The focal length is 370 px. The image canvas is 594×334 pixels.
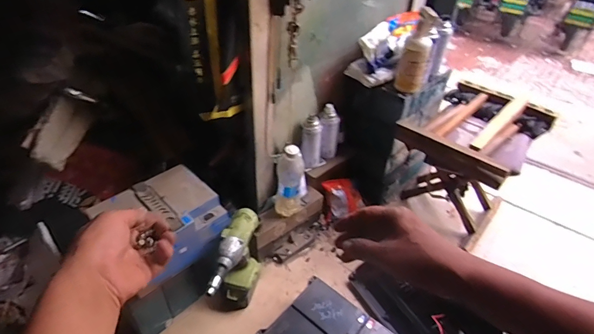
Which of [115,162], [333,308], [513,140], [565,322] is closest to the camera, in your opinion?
[565,322]

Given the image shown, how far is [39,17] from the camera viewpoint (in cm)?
71.6

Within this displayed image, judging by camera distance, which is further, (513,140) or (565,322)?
(513,140)

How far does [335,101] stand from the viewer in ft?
3.556

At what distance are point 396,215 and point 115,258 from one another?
0.296m

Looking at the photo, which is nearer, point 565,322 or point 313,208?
point 565,322

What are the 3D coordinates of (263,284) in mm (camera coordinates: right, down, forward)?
(-88, 310, 968)

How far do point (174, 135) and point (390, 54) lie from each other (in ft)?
2.187

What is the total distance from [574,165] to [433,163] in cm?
107.2

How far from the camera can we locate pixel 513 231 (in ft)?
3.997

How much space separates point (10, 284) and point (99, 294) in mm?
694

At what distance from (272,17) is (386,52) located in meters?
0.460

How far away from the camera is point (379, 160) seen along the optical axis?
3.811 ft

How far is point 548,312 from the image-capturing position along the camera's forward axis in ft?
1.118

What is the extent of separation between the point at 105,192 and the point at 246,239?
1.347ft

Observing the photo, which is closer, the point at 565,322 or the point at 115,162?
the point at 565,322

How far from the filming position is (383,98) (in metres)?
1.048

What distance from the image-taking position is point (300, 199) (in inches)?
40.71

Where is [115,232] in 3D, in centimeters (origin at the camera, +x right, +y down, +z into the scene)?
(-18.3, 6.6, 36.9)

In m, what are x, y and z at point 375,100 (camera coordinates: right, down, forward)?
(0.227, -0.191, 1.061)

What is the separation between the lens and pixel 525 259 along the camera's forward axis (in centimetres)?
115.8

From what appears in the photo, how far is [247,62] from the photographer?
776mm

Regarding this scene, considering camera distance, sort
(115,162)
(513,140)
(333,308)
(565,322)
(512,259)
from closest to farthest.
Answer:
(565,322) → (333,308) → (115,162) → (513,140) → (512,259)
